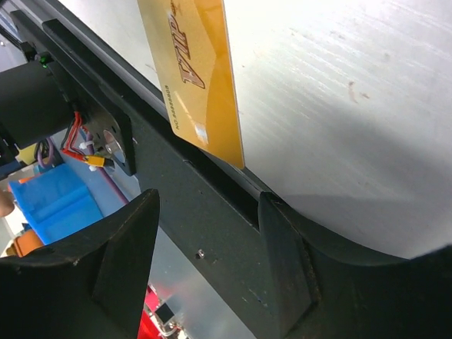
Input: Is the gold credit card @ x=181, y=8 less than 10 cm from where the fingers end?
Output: yes
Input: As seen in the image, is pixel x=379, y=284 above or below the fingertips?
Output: below
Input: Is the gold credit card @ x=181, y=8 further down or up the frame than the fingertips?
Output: up
